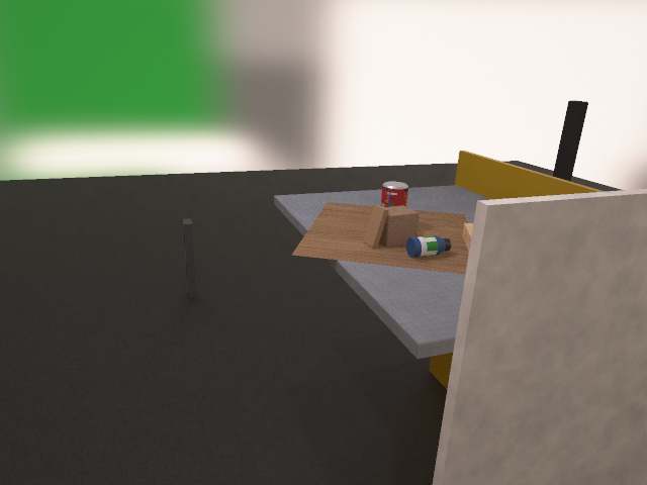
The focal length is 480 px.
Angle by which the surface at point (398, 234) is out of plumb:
0 deg
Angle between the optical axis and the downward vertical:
69 deg
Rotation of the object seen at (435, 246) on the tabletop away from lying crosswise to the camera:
18 deg
